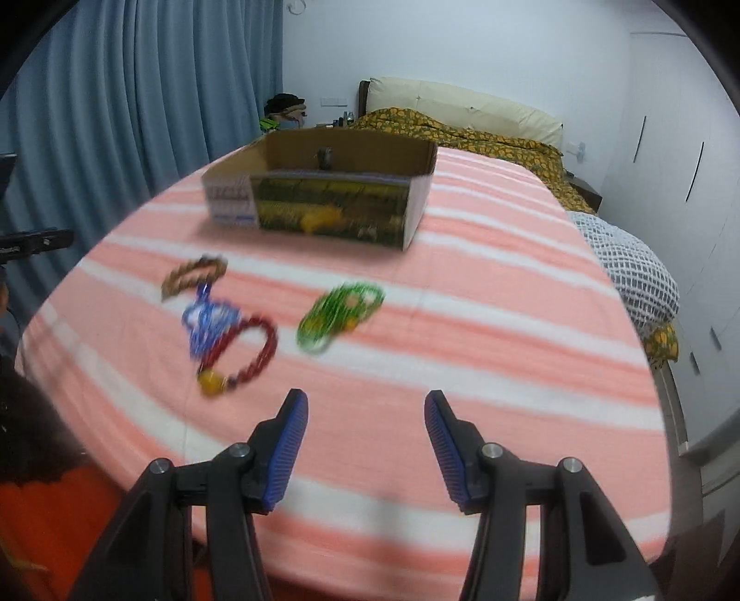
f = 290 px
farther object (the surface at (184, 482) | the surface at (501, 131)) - The surface at (501, 131)
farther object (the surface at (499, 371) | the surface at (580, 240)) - The surface at (580, 240)
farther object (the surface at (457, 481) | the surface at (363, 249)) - The surface at (363, 249)
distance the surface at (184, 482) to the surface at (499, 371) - 8.4 inches
